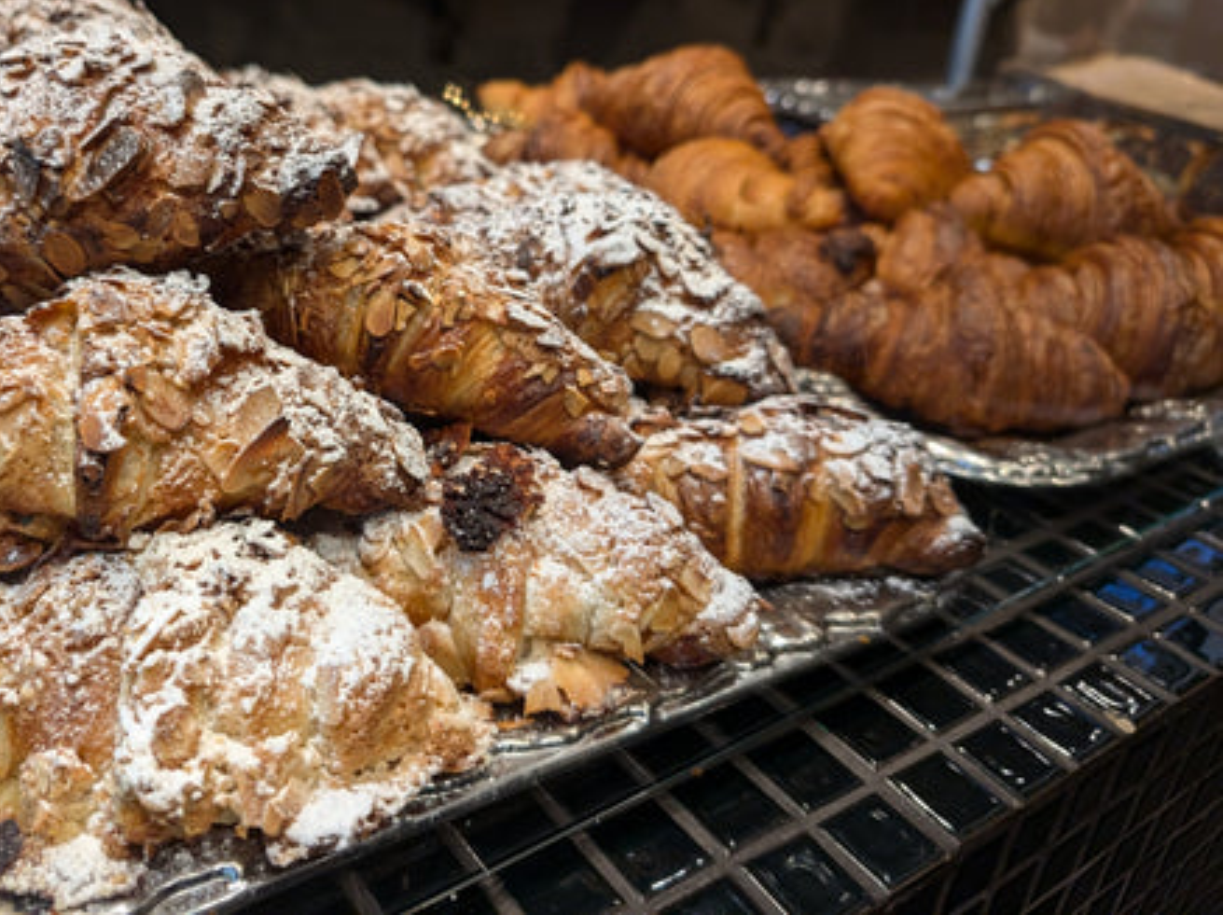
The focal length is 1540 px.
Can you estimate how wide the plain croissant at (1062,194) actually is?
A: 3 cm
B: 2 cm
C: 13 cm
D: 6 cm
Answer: D
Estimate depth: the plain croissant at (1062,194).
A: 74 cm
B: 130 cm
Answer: A
